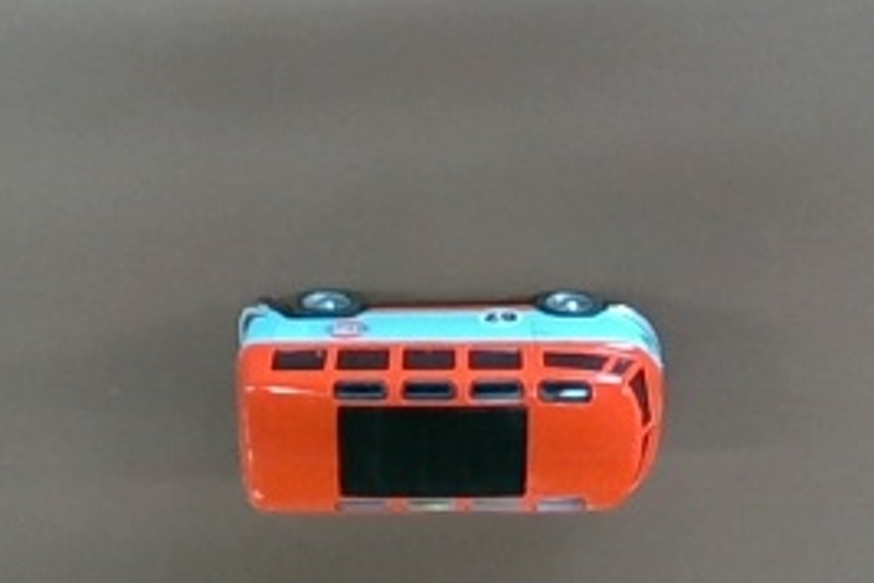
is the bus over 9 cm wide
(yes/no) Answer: no
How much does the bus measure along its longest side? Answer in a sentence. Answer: It measures roughly 11.8 cm.
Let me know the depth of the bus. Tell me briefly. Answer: Maybe 34.0 cm.
